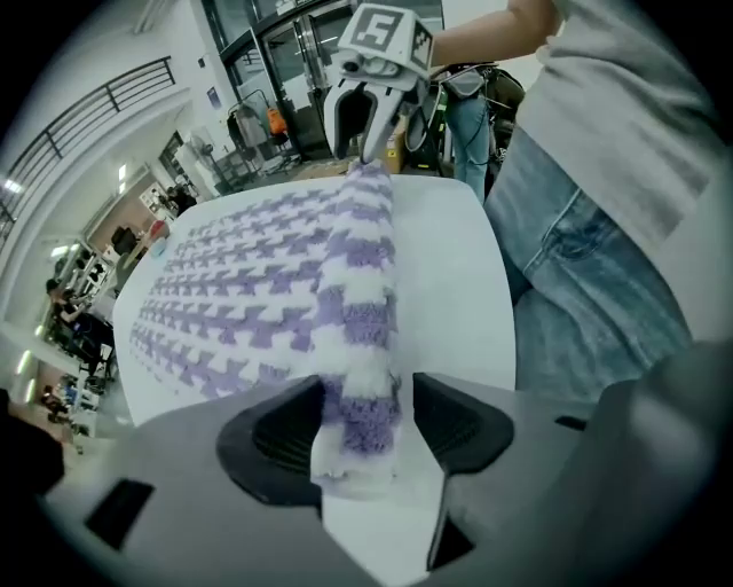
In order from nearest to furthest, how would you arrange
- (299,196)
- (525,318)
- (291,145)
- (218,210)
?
(525,318), (299,196), (218,210), (291,145)

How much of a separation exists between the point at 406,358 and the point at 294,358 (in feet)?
0.291

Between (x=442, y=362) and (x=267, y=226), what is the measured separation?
0.296 meters

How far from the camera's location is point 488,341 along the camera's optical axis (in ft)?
0.400

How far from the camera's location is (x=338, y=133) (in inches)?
7.08

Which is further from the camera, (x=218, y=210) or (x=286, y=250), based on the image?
(x=218, y=210)

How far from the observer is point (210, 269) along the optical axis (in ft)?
0.702

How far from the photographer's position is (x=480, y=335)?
0.126m

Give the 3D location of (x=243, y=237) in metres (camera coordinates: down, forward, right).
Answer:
(-0.087, 0.243, -0.204)

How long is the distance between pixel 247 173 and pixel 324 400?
4.122 meters

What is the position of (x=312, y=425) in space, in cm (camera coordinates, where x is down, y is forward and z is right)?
(7.3, 7.7, -3.0)

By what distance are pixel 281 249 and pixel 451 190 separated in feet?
0.909

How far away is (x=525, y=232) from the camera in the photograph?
14.9 centimetres

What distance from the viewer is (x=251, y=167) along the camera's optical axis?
8.270 feet

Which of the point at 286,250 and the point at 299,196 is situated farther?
the point at 299,196

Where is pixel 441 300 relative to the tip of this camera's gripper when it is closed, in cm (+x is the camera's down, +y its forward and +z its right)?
(-4.4, 3.7, 5.8)

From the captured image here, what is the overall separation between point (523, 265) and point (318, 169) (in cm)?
295.7

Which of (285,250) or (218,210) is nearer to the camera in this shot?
(285,250)

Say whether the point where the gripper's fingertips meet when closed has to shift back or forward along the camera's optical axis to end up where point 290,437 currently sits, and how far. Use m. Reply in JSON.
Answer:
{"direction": "back", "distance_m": 0.051}

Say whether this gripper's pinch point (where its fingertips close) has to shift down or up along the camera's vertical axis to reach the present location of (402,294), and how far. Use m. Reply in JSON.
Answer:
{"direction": "up", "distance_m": 0.050}

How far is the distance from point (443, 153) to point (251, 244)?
2607 mm

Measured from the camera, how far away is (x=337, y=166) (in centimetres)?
221.7

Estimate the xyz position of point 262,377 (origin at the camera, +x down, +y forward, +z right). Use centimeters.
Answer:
(7.5, 12.7, -9.0)

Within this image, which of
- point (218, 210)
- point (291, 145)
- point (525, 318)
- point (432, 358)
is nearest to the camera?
point (432, 358)

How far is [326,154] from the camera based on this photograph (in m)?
2.508

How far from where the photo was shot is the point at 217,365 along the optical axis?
0.132 metres

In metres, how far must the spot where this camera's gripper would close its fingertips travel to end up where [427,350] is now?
0.043
